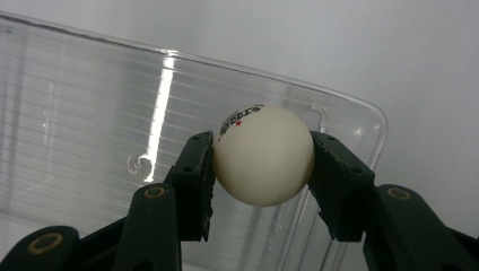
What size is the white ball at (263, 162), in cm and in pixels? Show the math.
Actual size ≈ 3.7 cm
Endpoints: (263, 105), (263, 206)
Size in pixels = 206 - 105 = 101 px
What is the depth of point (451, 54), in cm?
15.9
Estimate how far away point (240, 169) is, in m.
0.083
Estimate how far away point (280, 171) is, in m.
0.080
